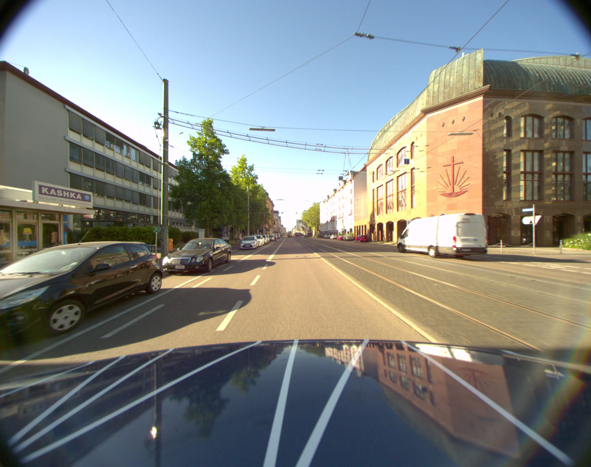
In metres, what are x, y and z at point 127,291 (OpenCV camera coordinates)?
(-3.96, 1.30, 4.86)

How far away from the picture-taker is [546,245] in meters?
22.2

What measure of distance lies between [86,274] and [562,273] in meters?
15.9

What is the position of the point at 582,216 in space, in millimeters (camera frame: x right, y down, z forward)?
(34000, -2342, 24689)

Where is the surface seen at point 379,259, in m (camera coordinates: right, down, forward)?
(4.84, 1.40, 12.13)

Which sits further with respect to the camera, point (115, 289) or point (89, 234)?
point (89, 234)

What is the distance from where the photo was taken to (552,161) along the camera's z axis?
2233 centimetres

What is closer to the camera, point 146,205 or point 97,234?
point 97,234

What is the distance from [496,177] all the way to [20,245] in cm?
3768

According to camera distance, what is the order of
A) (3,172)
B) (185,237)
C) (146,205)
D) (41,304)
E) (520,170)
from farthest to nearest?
1. (146,205)
2. (185,237)
3. (520,170)
4. (3,172)
5. (41,304)

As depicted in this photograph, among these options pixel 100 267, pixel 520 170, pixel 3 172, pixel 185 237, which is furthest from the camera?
pixel 185 237

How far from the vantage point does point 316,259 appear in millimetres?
13074

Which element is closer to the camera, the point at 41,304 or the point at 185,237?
the point at 41,304

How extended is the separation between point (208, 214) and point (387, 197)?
94.0 feet

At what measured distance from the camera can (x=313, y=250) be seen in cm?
1867

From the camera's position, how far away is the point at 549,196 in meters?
22.2

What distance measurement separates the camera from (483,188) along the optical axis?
21408 millimetres

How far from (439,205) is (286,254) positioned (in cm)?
1938

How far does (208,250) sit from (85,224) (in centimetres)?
2440

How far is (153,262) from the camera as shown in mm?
5941

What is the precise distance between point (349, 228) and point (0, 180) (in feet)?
187

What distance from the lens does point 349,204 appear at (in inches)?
2215

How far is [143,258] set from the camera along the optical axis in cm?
560
